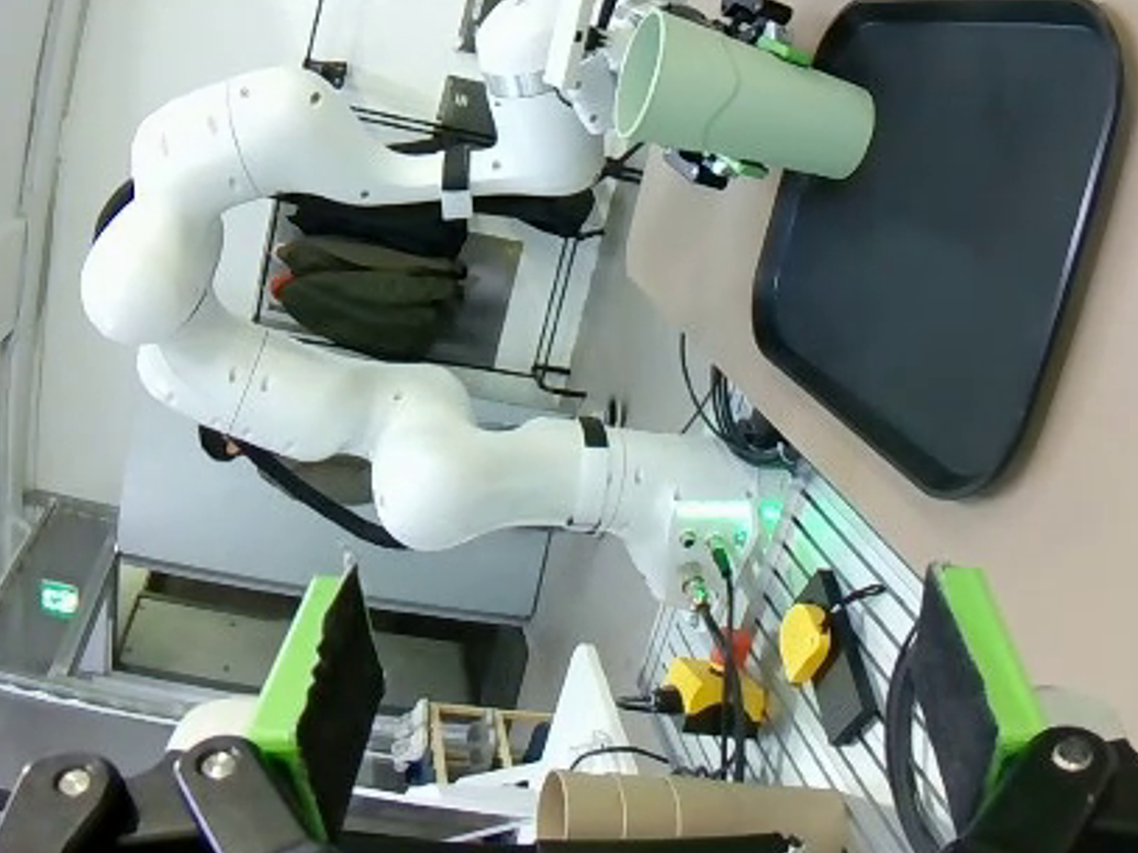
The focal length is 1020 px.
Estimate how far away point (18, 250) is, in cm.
369.3
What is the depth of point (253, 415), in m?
0.884
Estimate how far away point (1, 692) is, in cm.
304.6
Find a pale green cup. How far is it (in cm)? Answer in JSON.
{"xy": [700, 88], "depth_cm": 62.0}
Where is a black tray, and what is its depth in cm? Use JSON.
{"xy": [910, 297], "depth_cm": 57.8}
